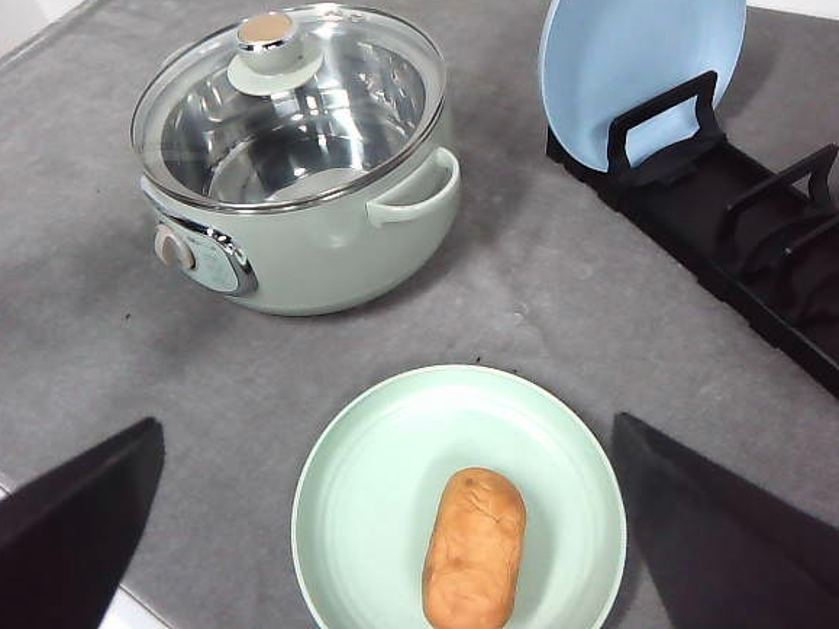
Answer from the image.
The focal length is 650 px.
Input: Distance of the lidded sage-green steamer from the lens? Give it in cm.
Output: Roughly 58.2cm
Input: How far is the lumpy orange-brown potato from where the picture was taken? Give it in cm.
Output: Roughly 35.8cm
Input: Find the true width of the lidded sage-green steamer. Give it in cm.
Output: Roughly 21.4cm
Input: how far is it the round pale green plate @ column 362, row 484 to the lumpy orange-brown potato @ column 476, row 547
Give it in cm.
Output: Roughly 9.9cm
